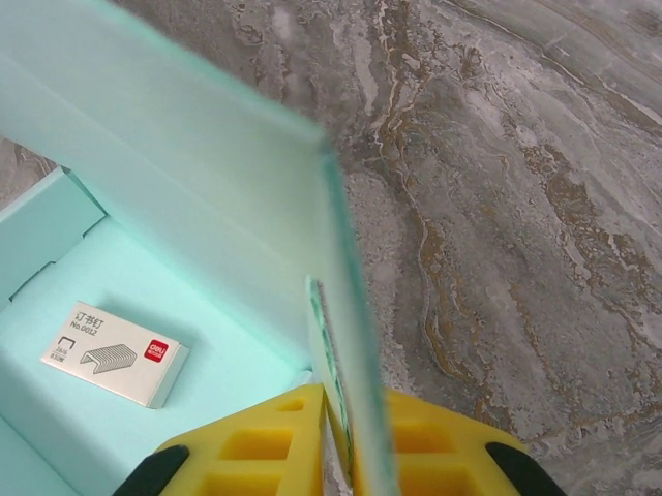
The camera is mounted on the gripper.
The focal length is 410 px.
<question>Along whichever side is longest, how long is the small white carton at (x=118, y=355) in m?</question>
<answer>0.06 metres</answer>
